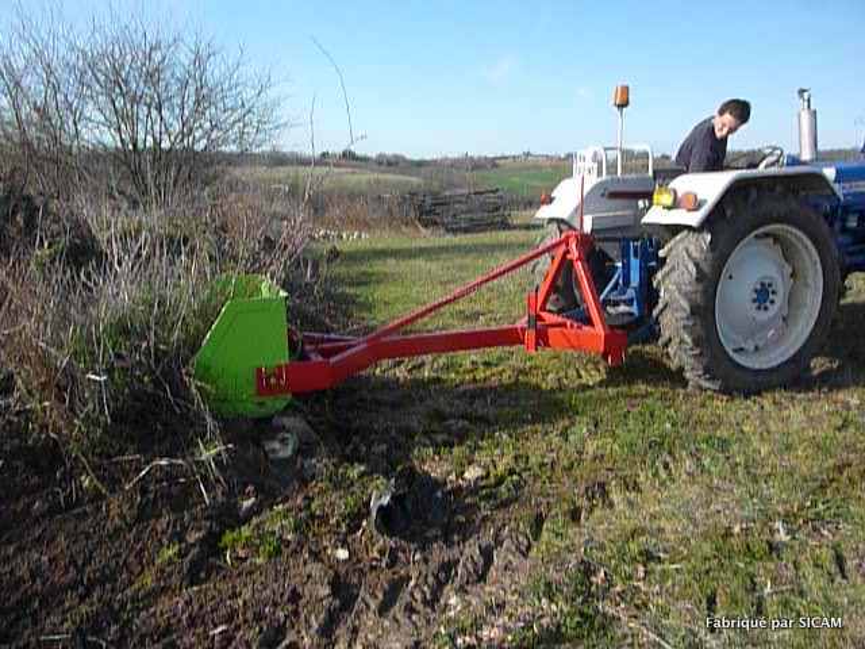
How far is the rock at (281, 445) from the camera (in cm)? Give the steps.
Edge pixels: (263, 445), (299, 445)
Real size ≈ 16.7 cm
Size in pixels = 299 - 263 = 36 px
Focal length ≈ 790 px
Distance = focal length · real size / size in pixels = 790 · 16.7 / 36 = 366.5 cm
